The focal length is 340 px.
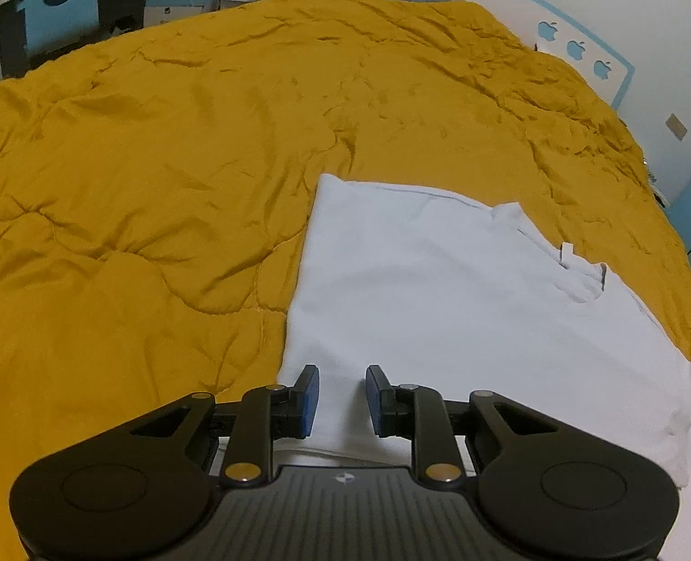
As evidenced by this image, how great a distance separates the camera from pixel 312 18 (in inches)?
25.89

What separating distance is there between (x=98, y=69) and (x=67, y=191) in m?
0.295

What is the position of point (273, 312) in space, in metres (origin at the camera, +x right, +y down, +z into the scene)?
(-0.045, 0.020, 0.207)

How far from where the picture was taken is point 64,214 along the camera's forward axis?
188mm

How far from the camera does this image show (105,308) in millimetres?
162

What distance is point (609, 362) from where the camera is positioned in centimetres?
25.4

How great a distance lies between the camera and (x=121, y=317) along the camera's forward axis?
16.3cm

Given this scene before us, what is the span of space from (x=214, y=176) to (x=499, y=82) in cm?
103.6

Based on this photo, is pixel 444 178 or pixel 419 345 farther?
pixel 444 178

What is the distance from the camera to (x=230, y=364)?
175mm

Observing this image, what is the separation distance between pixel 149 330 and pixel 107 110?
0.937 feet

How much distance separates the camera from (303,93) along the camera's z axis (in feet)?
1.295

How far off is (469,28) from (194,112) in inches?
46.30

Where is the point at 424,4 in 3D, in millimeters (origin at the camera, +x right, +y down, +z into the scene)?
(290, -1014, 919)

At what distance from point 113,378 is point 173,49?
1.746ft

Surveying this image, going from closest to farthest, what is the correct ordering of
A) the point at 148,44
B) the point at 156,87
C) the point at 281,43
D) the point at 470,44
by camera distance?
1. the point at 156,87
2. the point at 148,44
3. the point at 281,43
4. the point at 470,44

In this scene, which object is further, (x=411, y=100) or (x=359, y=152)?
(x=411, y=100)

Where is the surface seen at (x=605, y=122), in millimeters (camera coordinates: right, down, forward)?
(993, -615, 913)

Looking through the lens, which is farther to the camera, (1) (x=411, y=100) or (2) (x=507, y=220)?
(1) (x=411, y=100)

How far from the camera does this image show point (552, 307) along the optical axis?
0.271 m

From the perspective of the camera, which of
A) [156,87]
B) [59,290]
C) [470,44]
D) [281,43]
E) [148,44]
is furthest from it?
[470,44]

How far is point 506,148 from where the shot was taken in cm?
49.7

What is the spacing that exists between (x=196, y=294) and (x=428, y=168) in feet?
0.928
